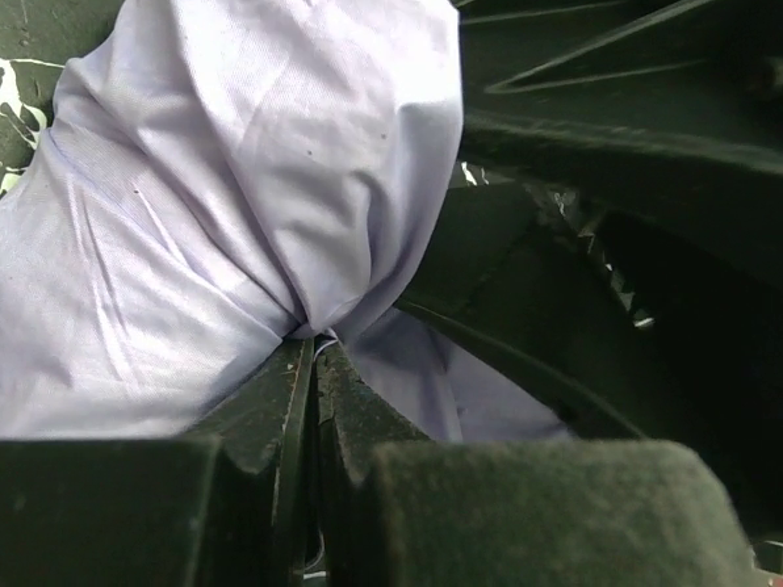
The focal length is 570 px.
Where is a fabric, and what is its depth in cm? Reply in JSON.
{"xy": [209, 229], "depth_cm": 11.0}
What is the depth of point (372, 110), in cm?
9.5
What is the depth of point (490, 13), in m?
0.112
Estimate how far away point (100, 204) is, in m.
0.111
